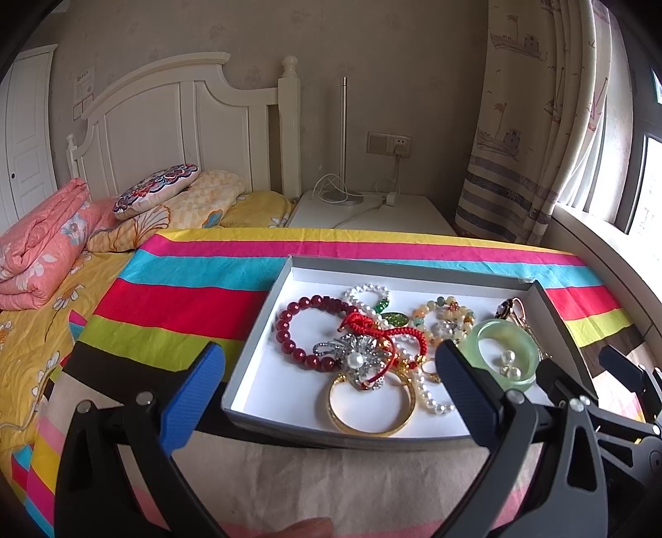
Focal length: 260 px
* **distance from camera to the white nightstand near (x=372, y=213):** 80 centimetres
* **distance from camera to the pearl near (x=354, y=358):** 16 centimetres
* **distance from camera to point (x=337, y=323):** 22 centimetres
* **distance from camera to the grey tray near (x=406, y=269):** 25 centimetres
* **distance from camera to point (x=170, y=368):** 17 centimetres
* **distance from camera to point (x=540, y=316):** 21 centimetres
* **point (x=150, y=334) z distance from camera:** 20 centimetres
